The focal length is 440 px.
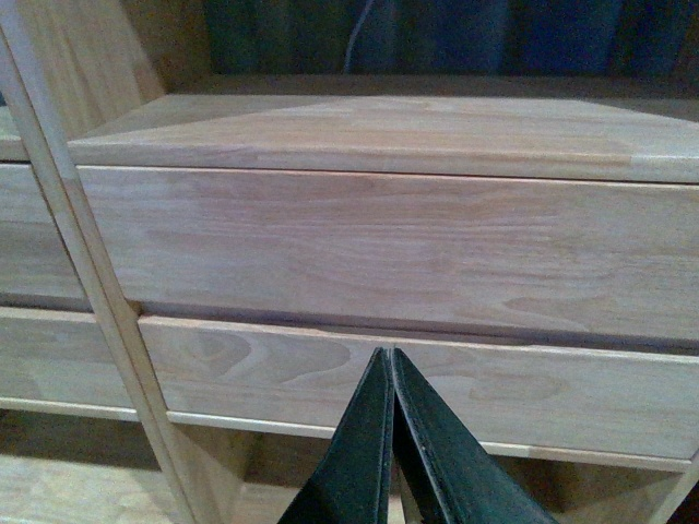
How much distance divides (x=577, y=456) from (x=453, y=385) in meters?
0.165

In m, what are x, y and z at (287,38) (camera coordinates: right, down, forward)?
(-0.095, -0.350, 0.664)

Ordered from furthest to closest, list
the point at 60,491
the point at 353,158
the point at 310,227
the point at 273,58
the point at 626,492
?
the point at 60,491 → the point at 273,58 → the point at 626,492 → the point at 310,227 → the point at 353,158

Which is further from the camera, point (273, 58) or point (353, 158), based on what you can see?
point (273, 58)

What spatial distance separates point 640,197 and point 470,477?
30.1cm

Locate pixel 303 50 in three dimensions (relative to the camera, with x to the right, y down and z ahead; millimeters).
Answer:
(-72, -335, 671)

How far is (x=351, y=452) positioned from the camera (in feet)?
0.219

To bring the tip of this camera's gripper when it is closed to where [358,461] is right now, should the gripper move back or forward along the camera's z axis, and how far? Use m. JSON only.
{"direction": "back", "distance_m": 0.035}

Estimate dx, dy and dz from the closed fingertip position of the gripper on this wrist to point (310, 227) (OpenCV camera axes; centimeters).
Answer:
(-3.8, -5.3, 23.4)

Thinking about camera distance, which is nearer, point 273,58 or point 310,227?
point 310,227

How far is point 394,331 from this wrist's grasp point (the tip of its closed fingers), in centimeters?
29.5

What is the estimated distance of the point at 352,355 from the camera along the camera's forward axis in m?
0.410

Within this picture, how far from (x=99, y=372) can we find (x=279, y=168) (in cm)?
32.9

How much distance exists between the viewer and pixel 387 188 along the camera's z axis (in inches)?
12.17

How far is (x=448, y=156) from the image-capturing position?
0.965 ft

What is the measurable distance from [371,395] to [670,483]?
563 millimetres

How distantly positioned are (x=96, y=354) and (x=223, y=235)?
228 mm

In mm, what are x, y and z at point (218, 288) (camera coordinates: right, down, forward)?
(-114, 19, 381)

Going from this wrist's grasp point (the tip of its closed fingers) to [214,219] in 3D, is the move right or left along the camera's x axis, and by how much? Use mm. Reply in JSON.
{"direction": "left", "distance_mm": 114}

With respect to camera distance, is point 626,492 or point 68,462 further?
point 68,462

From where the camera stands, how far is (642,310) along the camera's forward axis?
0.342 metres

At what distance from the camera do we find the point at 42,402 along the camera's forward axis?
1.682 ft

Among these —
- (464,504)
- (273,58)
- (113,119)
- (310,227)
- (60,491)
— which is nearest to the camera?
(464,504)

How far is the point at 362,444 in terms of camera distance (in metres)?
0.068

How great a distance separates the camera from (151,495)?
76.5 cm

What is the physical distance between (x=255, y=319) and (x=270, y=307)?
0.030 metres

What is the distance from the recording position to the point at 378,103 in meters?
0.412
